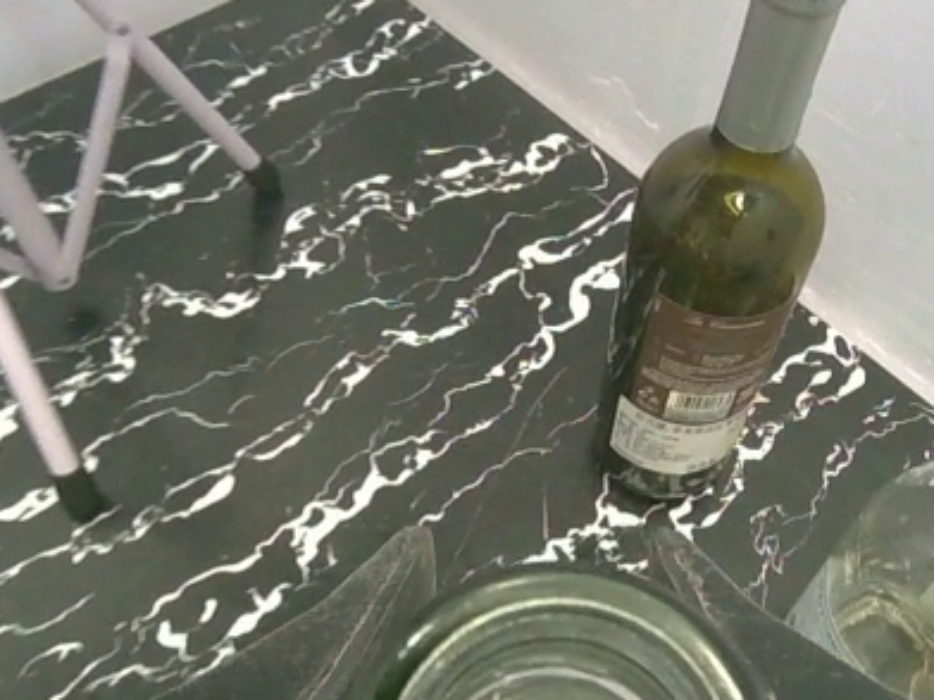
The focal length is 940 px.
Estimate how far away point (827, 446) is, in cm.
52.6
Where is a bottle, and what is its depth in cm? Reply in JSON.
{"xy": [727, 225], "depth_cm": 33.8}
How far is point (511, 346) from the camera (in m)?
0.548
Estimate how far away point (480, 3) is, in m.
0.669
